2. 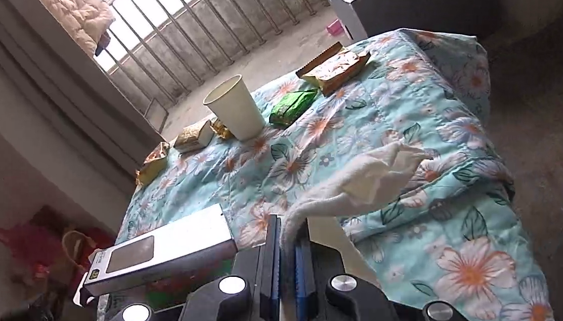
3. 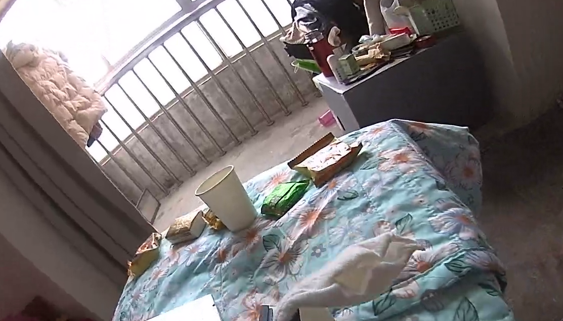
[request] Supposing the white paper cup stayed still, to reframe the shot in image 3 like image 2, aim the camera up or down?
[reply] Down.
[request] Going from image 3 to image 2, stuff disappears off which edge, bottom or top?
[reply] Top.
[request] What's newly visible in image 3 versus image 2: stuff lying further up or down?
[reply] Up.
